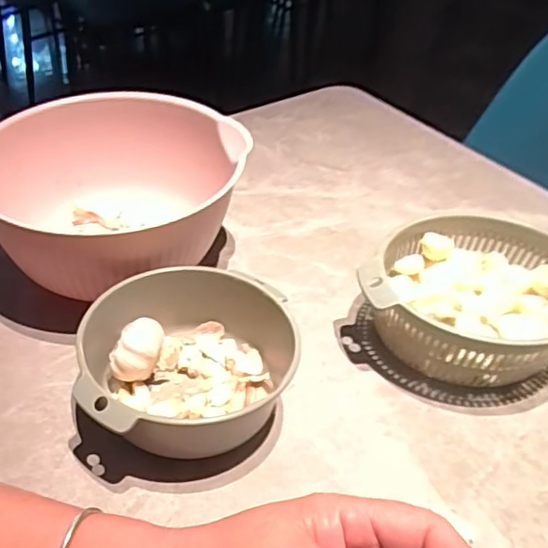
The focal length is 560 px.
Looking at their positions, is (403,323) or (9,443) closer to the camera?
(9,443)

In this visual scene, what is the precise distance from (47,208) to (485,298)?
1.428 ft

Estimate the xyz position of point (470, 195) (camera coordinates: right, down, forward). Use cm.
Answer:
(20.4, -7.5, 73.3)

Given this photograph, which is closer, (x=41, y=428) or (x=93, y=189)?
(x=41, y=428)

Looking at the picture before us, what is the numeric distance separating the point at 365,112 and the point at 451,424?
0.53 metres

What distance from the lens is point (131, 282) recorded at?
1.527 ft

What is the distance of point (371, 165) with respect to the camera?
784 mm

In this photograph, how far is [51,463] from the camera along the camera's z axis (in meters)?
0.39

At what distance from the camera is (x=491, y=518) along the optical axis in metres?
0.41

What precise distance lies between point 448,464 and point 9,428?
0.34 metres

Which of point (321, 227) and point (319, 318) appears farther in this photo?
point (321, 227)

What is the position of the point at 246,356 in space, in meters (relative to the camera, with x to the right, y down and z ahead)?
(-0.025, 0.070, 0.482)

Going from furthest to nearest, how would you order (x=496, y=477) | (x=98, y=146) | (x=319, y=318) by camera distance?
1. (x=98, y=146)
2. (x=319, y=318)
3. (x=496, y=477)

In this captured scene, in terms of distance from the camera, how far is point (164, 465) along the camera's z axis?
397 mm

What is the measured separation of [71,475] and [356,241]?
400 millimetres

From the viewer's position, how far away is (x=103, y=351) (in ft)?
1.49

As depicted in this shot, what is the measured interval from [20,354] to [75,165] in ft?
0.80

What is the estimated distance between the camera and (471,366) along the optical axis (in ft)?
1.54

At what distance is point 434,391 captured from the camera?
494 millimetres

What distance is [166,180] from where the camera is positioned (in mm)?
658

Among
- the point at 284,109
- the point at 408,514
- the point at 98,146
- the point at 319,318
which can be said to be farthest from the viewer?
the point at 284,109

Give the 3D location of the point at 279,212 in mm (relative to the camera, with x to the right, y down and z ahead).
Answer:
(-2, -64, 689)

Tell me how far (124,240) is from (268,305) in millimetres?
126
